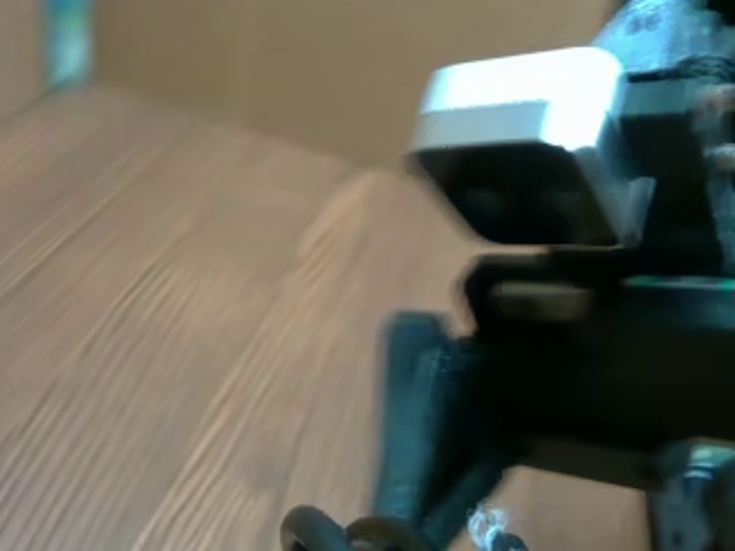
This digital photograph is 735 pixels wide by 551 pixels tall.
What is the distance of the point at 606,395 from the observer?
0.637 feet

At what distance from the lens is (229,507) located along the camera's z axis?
519mm

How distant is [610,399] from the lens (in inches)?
7.64

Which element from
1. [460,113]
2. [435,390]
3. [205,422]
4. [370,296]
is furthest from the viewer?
[370,296]

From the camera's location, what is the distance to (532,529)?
21.59 inches

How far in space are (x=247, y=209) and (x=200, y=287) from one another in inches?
5.99

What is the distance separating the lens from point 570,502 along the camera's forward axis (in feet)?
1.887

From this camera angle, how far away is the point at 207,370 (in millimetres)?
621

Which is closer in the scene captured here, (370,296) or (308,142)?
(370,296)

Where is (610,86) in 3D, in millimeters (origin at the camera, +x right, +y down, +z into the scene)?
(46, -36, 137)

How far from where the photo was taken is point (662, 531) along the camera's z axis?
0.543 meters

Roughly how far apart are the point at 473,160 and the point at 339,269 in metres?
0.624

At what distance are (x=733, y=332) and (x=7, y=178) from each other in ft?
2.566

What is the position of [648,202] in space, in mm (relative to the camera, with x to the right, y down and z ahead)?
(63, -16, 158)

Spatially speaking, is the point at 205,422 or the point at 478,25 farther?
the point at 478,25

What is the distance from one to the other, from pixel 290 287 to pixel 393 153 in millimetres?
301

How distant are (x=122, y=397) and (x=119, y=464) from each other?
66 millimetres

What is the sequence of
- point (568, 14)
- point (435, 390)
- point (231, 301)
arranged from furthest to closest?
point (568, 14) > point (231, 301) > point (435, 390)

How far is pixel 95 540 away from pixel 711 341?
17.16 inches

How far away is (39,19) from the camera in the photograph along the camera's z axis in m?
0.885

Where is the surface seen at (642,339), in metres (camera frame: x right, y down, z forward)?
(0.068, 0.016, 0.175)

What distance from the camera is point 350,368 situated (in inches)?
25.82

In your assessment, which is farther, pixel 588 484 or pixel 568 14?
pixel 568 14
